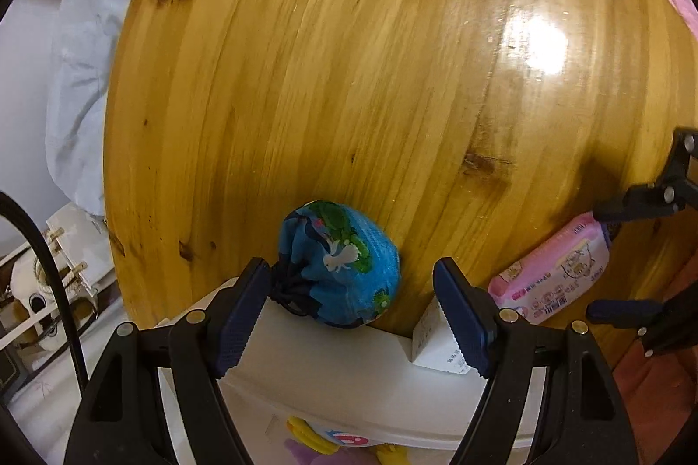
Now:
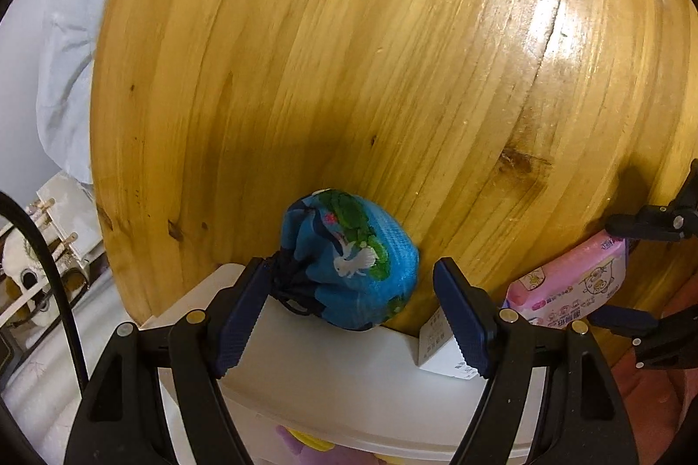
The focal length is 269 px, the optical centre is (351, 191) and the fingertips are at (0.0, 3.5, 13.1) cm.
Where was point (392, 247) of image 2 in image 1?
[372, 244]
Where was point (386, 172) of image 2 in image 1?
[366, 184]
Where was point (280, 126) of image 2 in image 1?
[275, 152]
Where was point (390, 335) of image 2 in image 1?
[383, 335]
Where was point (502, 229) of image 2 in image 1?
[475, 226]
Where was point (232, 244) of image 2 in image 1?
[238, 260]
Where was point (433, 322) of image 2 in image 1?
[422, 320]
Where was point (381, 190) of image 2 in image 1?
[363, 200]
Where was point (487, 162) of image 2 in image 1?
[452, 168]
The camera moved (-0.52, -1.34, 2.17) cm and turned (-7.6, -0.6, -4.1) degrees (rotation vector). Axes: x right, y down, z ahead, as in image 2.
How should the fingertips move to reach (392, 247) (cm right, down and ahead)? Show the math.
In image 1: (372, 244)
Lens distortion: small
Corrected for the turn = (372, 244) rotated by (7.6, 0.6, 4.1) degrees = (372, 209)
Shift in y = 209 − 247 = -38 px
Pixels from centre = 209 − 191 = 18 px
Depth = (focal length × move down − pixels from centre × move ahead) ÷ shift = (269 × (-1.34) − 18 × 2.17) ÷ (-38) = (-360.46 − 39.06) ÷ (-38) = -399.52 ÷ (-38) = 10.5 cm
Right of the camera = (x − centre x) × depth ÷ focal length = (392 − 351) × 10.5 ÷ 269 = 1.6 cm
Down from the camera = (y − centre y) × depth ÷ focal length = (247 − 191) × 10.5 ÷ 269 = 2.2 cm
From the fingertips = (right, down, depth) − fingertips = (1.6, 2.2, 10.5) − (0.0, 3.5, 13.1) = (1.6, -1.3, -2.6) cm
If I closed now, would that point be between the fingertips? no
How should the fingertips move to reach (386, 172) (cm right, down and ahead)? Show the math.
In image 1: (366, 184)
Lens distortion: small
Corrected for the turn = (366, 184) rotated by (7.6, 0.6, 4.1) degrees = (371, 149)
Shift in y = 149 − 172 = -23 px
Pixels from centre = 149 − 191 = -42 px
Depth = (focal length × move down − pixels from centre × move ahead) ÷ shift = (269 × (-1.34) − (-42) × 2.17) ÷ (-23) = (-360.46 − (-91.14)) ÷ (-23) = -269.32 ÷ (-23) = 11.7 cm
Right of the camera = (x − centre x) × depth ÷ focal length = (386 − 351) × 11.7 ÷ 269 = 1.5 cm
Down from the camera = (y − centre y) × depth ÷ focal length = (172 − 191) × 11.7 ÷ 269 = -0.8 cm
From the fingertips = (right, down, depth) − fingertips = (1.5, -0.8, 11.7) − (0.0, 3.5, 13.1) = (1.5, -4.3, -1.4) cm
If I closed now, would that point be between the fingertips? no
